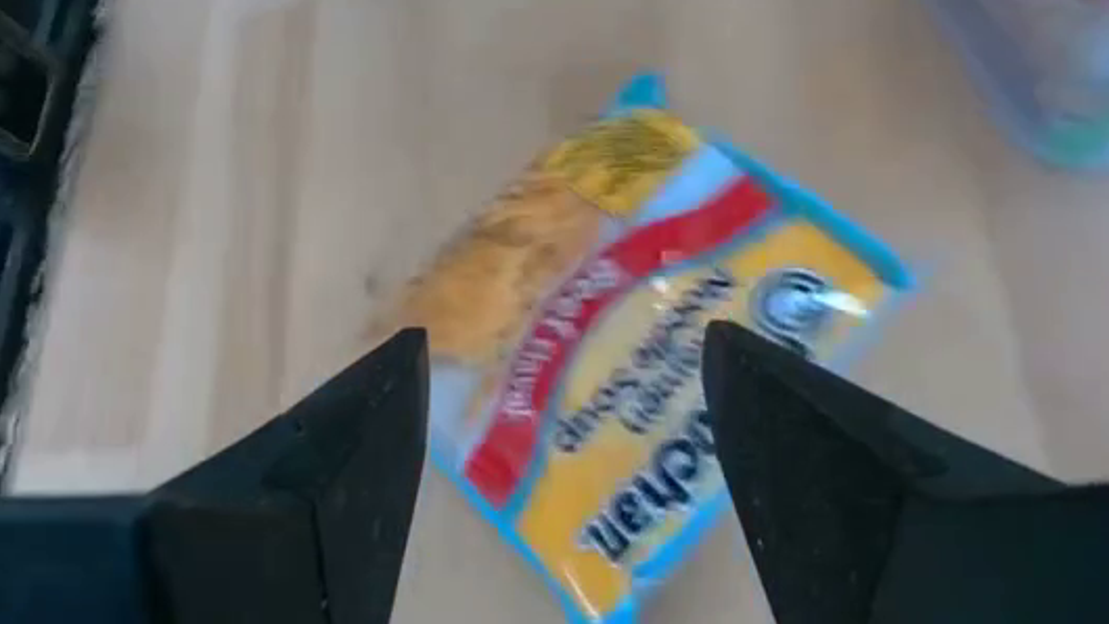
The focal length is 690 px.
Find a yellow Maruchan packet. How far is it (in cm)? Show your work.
Location: (645, 239)
Edge pixels: (477, 506), (761, 165)
Apparent size = sqrt((761 - 477)**2 + (506 - 165)**2) = 444 px
Real size ~ 12.6 cm
Distance from the camera = focal length * real size / apparent size = 690 * 12.6 / 444 = 19.6 cm
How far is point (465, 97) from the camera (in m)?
0.26
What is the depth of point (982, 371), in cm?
20.8
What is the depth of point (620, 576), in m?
0.17
